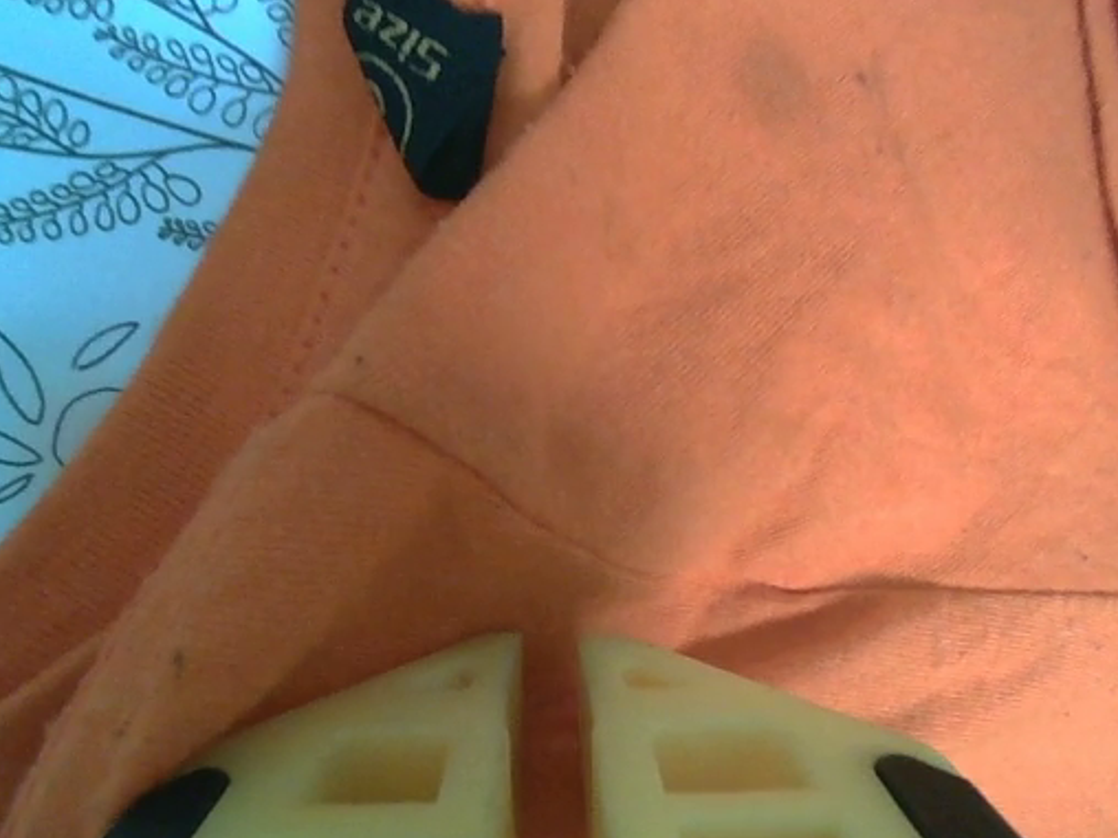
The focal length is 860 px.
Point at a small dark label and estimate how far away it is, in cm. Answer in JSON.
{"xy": [428, 53], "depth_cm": 8.0}
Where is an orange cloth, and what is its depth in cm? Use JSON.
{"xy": [804, 366], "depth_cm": 9.9}
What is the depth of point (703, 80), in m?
0.095
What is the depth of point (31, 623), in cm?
7.9
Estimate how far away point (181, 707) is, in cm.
6.7
